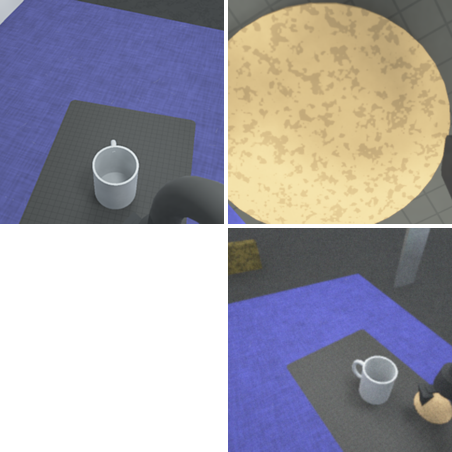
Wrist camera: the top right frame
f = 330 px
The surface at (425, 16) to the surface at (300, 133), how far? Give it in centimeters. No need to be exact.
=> 6 centimetres
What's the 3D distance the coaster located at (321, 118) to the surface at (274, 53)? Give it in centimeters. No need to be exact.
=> 3 centimetres
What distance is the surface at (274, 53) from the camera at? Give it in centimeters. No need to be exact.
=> 11 centimetres
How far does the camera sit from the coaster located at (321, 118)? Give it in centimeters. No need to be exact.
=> 13 centimetres
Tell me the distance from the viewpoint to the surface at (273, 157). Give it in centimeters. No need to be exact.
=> 13 centimetres
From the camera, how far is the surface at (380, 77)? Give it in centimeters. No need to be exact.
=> 12 centimetres
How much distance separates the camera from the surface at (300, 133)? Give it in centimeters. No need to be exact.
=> 13 centimetres
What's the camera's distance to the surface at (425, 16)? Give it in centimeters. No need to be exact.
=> 12 centimetres
